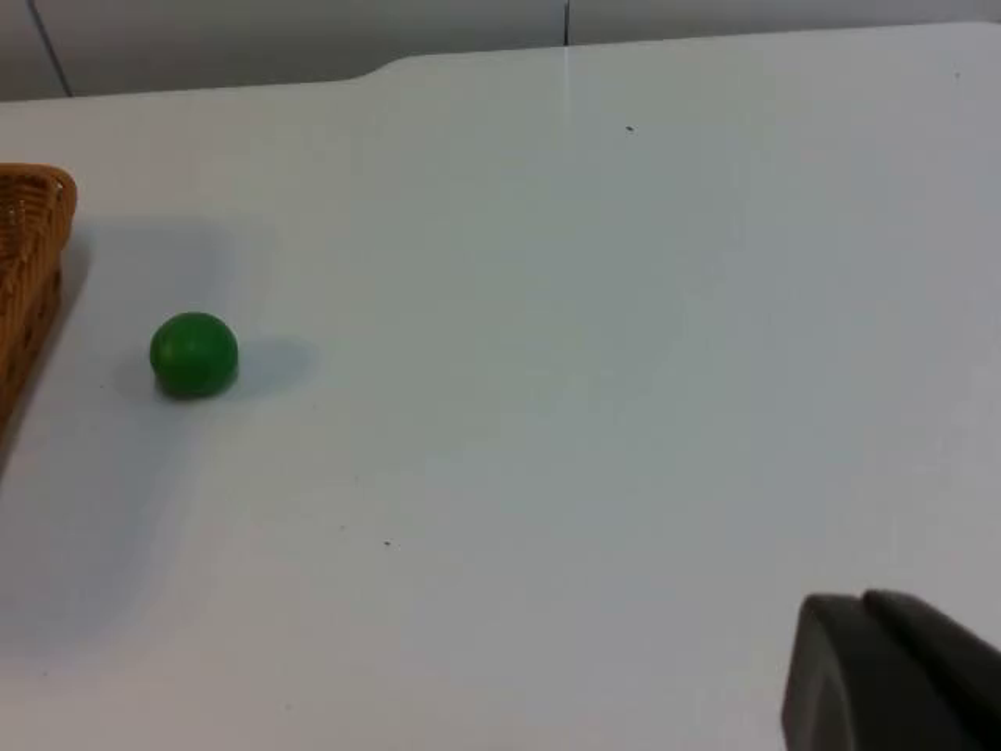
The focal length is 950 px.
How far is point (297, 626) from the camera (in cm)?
42.5
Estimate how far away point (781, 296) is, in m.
0.558
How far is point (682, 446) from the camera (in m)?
0.487
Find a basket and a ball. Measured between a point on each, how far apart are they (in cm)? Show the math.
Basket: at (33, 251), depth ~ 49.1 cm
Ball: at (193, 352), depth ~ 49.4 cm
Difference across the image ~ 9.5 cm
Depth difference = 49.4 - 49.1 = 0.3 cm
Total distance = sqrt(difference across the image**2 + depth difference**2) = sqrt(9.5**2 + 0.3**2) = 9.5 cm
